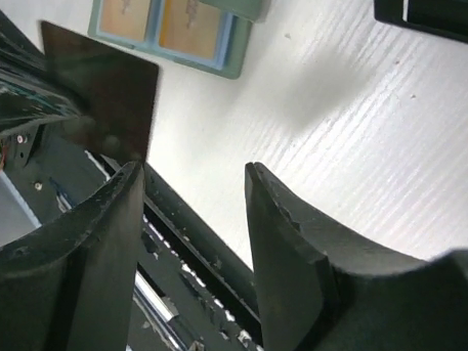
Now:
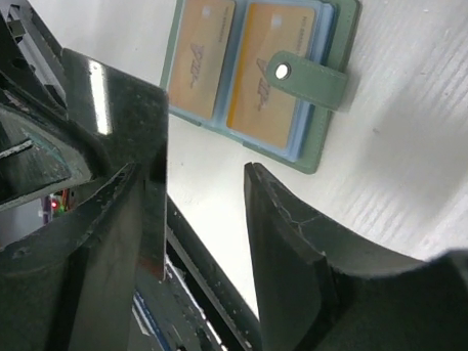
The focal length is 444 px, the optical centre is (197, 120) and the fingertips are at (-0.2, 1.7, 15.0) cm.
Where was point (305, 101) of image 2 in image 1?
[228, 14]
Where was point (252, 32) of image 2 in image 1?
out of view
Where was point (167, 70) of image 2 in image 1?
out of view
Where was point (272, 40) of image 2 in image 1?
out of view
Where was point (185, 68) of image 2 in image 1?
out of view
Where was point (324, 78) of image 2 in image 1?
out of view
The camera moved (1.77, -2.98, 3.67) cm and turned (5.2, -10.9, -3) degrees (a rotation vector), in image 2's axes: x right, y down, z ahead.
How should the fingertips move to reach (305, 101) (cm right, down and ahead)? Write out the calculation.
Same point in image 1: (228, 14)
Lens distortion: small
Without the rotation = (228, 14) rotated by (-5.2, 10.9, 3) degrees = (318, 57)
Shift in y = 57 - 101 = -44 px
Pixels from centre = 57 - 120 = -63 px
Depth = (focal length * move down - pixels from centre * move ahead) / shift = (444 * (-2.98) - (-63) * 3.67) / (-44) = (-1323.12 - (-231.21)) / (-44) = -1091.91 / (-44) = 24.8 cm
Right of the camera = (x - centre x) * depth / focal length = (305 - 197) * 24.8 / 444 = 6.0 cm
Down from the camera = (y - centre y) * depth / focal length = (101 - 120) * 24.8 / 444 = -1.1 cm
Offset = (right, down, depth) - fingertips = (6.0, -1.1, 24.8) - (-0.2, 1.7, 15.0) = (6.2, -2.8, 9.8) cm
Between the fingers? no
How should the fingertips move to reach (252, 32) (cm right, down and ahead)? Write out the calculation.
Same point in image 1: out of view, so can't triangulate
Depth: about 29.1 cm
Right of the camera = (x - centre x) * depth / focal length = (252 - 197) * 29.1 / 444 = 3.6 cm
Down from the camera = (y - centre y) * depth / focal length = (32 - 120) * 29.1 / 444 = -5.8 cm
Offset = (right, down, depth) - fingertips = (3.6, -5.8, 29.1) - (-0.2, 1.7, 15.0) = (3.8, -7.5, 14.1) cm
Between the fingers? no
